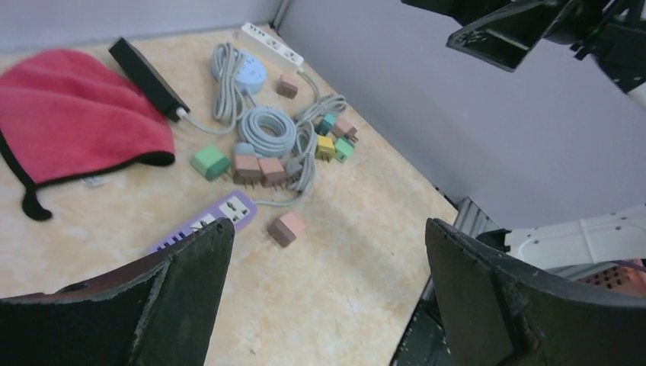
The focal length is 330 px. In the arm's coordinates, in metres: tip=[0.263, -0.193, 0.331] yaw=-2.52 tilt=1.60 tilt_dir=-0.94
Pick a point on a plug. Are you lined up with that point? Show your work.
Plug: at (209, 162)
Spot straight below the gripper: below the image
Gap right in the image ~ -0.059 m
Gap up in the image ~ 0.273 m
Image right, in the arm's axes = (cos(yaw), sin(yaw)) = (cos(-2.52), sin(-2.52)) = (-0.813, -0.582)
Image up, in the arm's axes = (-sin(yaw), cos(yaw)) = (0.582, -0.813)
Move = gap right * image right + gap up * image up = -0.059 * (-0.813, -0.582) + 0.273 * (0.582, -0.813) = (0.207, -0.188) m
New position = tip + move = (0.263, -0.193) + (0.207, -0.188) = (0.470, -0.381) m
Distance to move = sqrt(0.207**2 + (-0.188)**2) = 0.280 m
Lined up (within 0.02 m)? 0.280 >= 0.02, so no
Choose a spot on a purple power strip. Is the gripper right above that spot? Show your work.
Purple power strip: at (234, 207)
Spot straight below the gripper: below the image
Gap right in the image ~ -0.008 m
Gap up in the image ~ 0.203 m
Image right, in the arm's axes = (cos(yaw), sin(yaw)) = (cos(-2.52), sin(-2.52)) = (-0.813, -0.582)
Image up, in the arm's axes = (-sin(yaw), cos(yaw)) = (0.582, -0.813)
Move = gap right * image right + gap up * image up = -0.008 * (-0.813, -0.582) + 0.203 * (0.582, -0.813) = (0.125, -0.160) m
New position = tip + move = (0.263, -0.193) + (0.125, -0.160) = (0.388, -0.353) m
Distance to move = sqrt(0.125**2 + (-0.160)**2) = 0.203 m
Lined up (within 0.02 m)? 0.203 >= 0.02, so no
